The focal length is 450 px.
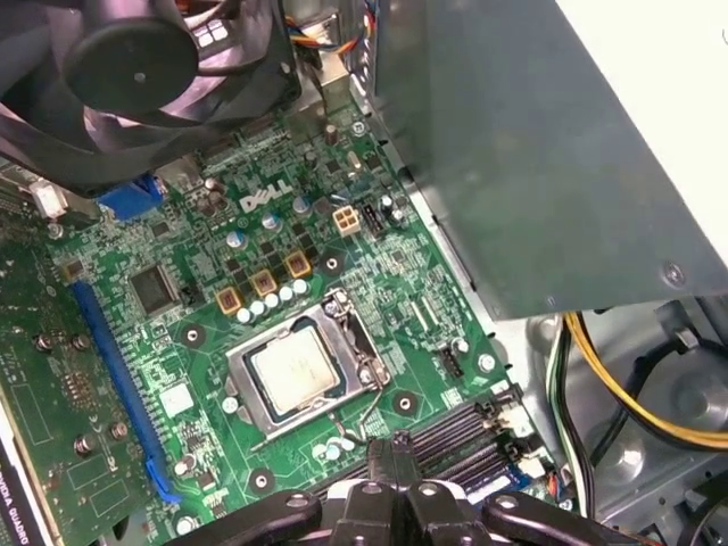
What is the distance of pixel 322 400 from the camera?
207 millimetres

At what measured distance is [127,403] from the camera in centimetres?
20.0

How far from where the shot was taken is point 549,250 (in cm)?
13.7

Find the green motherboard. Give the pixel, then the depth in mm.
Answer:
(172,342), 215 mm

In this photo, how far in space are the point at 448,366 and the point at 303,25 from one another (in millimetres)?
165

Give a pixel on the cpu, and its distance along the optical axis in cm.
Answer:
[298,369], 20.7 cm

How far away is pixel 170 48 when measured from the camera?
127mm

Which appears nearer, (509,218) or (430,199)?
(509,218)

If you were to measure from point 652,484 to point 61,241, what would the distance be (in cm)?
31.0

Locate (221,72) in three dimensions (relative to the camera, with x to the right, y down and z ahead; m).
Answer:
(-0.052, -0.074, 0.161)

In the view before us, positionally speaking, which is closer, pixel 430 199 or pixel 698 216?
pixel 698 216

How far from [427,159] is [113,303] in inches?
6.47

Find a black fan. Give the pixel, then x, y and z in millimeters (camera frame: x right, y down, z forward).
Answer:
(138, 80), at (-67, -59, 132)

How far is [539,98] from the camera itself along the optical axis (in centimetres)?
10.5

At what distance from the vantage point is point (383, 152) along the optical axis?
22.9 centimetres

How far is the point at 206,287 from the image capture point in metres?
0.218

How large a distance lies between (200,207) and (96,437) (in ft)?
0.350

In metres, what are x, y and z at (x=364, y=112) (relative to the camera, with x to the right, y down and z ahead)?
(0.000, -0.087, 0.234)

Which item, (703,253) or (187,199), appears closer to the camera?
(703,253)

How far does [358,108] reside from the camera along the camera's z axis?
233mm

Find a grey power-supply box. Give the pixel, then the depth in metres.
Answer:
[535,149], 0.117 metres
